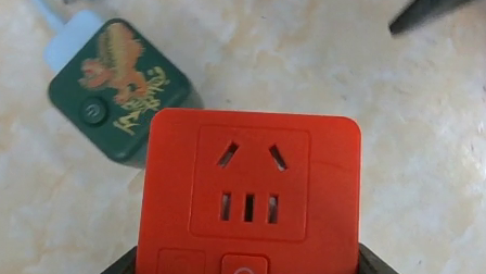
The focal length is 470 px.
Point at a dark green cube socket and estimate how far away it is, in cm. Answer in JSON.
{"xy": [118, 81], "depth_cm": 23.0}
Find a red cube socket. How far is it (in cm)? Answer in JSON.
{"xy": [250, 246], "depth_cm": 12.3}
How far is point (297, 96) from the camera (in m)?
0.31
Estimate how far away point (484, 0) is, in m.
0.31
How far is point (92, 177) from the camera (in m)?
0.32
